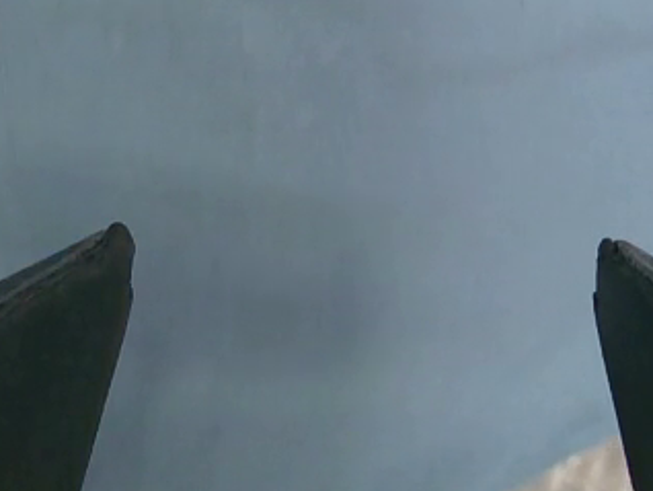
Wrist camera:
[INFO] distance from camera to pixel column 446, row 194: 27 cm.
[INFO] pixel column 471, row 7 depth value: 26 cm.
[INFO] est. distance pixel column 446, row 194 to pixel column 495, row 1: 7 cm.
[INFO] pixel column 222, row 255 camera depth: 24 cm.
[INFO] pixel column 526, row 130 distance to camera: 28 cm.
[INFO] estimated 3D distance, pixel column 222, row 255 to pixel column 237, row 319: 2 cm.
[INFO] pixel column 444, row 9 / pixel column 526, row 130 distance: 5 cm.
